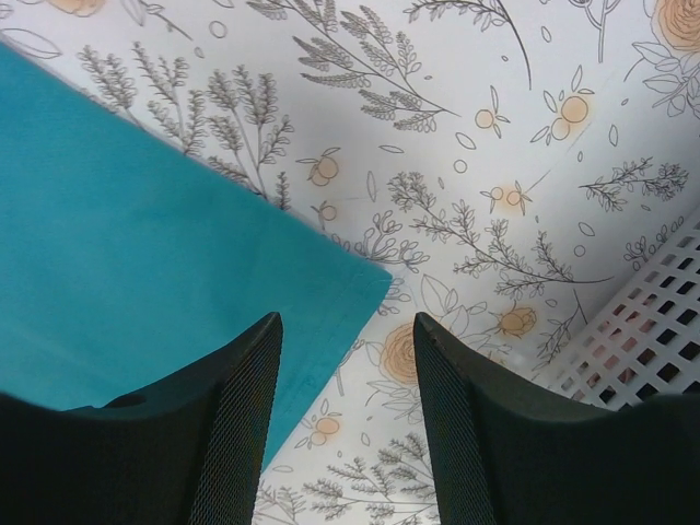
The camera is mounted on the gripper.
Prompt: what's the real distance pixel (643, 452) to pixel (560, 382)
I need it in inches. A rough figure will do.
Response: About 8 inches

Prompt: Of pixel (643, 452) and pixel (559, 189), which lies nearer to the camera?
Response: Pixel (643, 452)

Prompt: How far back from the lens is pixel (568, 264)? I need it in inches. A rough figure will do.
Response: About 9 inches

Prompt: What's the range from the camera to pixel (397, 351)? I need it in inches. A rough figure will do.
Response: About 9 inches

